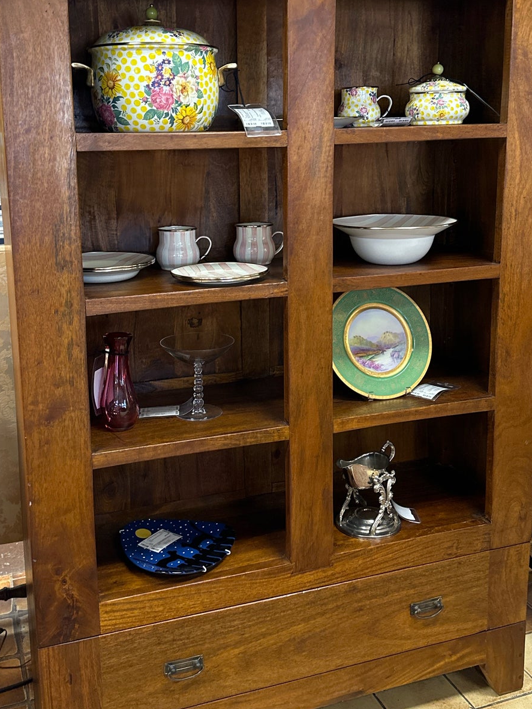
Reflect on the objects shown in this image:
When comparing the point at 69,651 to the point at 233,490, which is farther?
the point at 233,490

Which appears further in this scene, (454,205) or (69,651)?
(454,205)

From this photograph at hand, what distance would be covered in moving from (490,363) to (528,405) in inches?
5.4

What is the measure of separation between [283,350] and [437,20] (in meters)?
0.93

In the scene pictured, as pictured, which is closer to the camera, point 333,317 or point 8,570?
point 333,317

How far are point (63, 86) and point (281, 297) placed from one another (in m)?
0.62

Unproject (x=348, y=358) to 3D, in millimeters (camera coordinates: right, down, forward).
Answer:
(201, 8, 1952)

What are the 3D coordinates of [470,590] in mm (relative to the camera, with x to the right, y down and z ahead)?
(498, 570, 2017)

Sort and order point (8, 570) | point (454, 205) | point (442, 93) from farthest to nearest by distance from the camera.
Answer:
point (8, 570) > point (454, 205) > point (442, 93)

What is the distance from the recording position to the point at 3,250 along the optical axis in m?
1.99

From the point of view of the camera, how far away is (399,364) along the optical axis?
6.50 ft

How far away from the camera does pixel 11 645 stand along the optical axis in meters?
2.33

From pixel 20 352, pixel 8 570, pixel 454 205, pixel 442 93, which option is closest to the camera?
pixel 20 352

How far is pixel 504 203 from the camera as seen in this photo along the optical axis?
70.7 inches

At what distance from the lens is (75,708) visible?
1.69 metres

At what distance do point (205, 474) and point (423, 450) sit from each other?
652mm

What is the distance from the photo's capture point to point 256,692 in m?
1.85

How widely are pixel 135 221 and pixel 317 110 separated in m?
0.53

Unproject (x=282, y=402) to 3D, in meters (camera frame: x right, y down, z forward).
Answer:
(0.04, 0.11, 1.89)

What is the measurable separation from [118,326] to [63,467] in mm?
443

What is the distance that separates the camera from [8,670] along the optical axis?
2212 millimetres

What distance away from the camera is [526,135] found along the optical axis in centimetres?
177

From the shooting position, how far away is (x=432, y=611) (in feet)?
6.52
